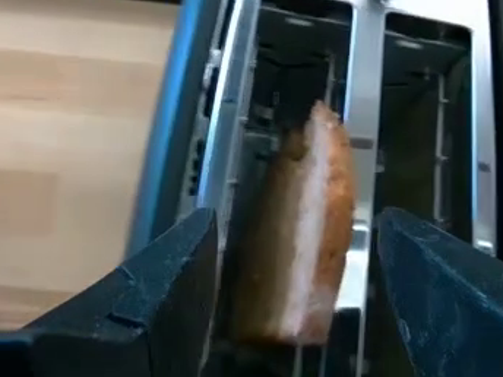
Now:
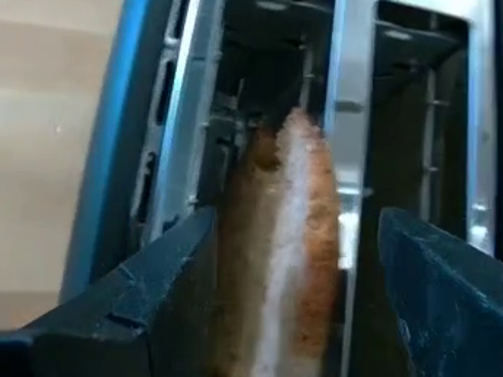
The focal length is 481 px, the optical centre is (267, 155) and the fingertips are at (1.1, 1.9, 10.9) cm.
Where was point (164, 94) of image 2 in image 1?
[209, 97]
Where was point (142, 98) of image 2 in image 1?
[191, 103]
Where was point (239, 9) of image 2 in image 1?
[271, 26]
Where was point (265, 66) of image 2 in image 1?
[295, 79]
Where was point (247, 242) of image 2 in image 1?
[279, 218]
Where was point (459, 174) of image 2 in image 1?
[465, 184]
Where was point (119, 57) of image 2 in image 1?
[174, 67]
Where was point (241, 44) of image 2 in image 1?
[275, 61]
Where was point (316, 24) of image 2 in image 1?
[337, 37]
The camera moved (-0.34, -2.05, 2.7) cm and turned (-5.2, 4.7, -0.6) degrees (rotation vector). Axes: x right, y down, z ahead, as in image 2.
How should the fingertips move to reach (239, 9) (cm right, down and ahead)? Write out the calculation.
In image 1: (271, 26)
Lens distortion: small
Corrected for the turn = (271, 26) rotated by (5.2, -4.7, 0.6) degrees = (233, -23)
Parallax in y = -23 − 9 = -32 px
Pixels from centre = -23 − 155 = -178 px
Depth = (focal length × move down − pixels from centre × move ahead) / parallax = (481 × (-2.05) − (-178) × 2.7) / (-32) = (-986.05 − (-480.6)) / (-32) = -505.45 / (-32) = 15.8 cm
Right of the camera = (x − centre x) × depth / focal length = (239 − 267) × 15.8 / 481 = -0.9 cm
Down from the camera = (y − centre y) × depth / focal length = (9 − 155) × 15.8 / 481 = -4.8 cm
From the fingertips = (right, down, depth) − fingertips = (-0.9, -4.8, 15.8) − (1.1, 1.9, 10.9) = (-2.0, -6.7, 4.9) cm
Would the fingertips close on that exact spot? no
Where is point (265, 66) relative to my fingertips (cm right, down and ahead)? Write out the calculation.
In image 1: (295, 79)
Lens distortion: small
Corrected for the turn = (295, 79) rotated by (5.2, -4.7, 0.6) degrees = (257, 34)
Parallax in y = 34 − 66 = -32 px
Pixels from centre = 34 − 155 = -121 px
Depth = (focal length × move down − pixels from centre × move ahead) / parallax = (481 × (-2.05) − (-121) × 2.7) / (-32) = (-986.05 − (-326.7)) / (-32) = -659.35 / (-32) = 20.6 cm
Right of the camera = (x − centre x) × depth / focal length = (265 − 267) × 20.6 / 481 = -0.1 cm
Down from the camera = (y − centre y) × depth / focal length = (66 − 155) × 20.6 / 481 = -3.8 cm
From the fingertips = (right, down, depth) − fingertips = (-0.1, -3.8, 20.6) − (1.1, 1.9, 10.9) = (-1.2, -5.7, 9.7) cm
Would the fingertips close on that exact spot? no
